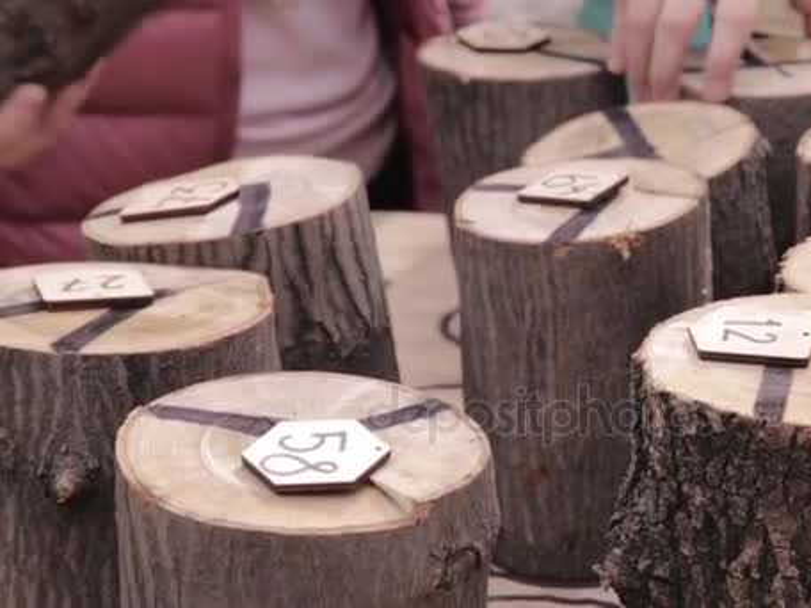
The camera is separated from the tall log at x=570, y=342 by 1.3 meters.
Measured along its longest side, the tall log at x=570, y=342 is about 0.2 meters.
